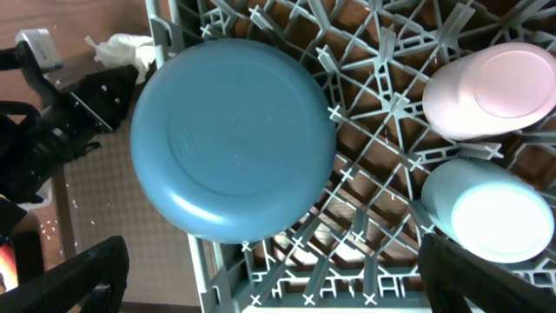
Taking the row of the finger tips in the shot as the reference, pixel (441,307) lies below it.
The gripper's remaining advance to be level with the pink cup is 11.6 centimeters.
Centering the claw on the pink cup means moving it 14.3 centimeters to the right and 3.0 centimeters up.
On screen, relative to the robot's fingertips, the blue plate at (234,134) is higher.
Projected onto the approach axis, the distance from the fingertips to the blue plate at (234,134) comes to 15.4 centimeters.
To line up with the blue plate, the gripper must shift left.
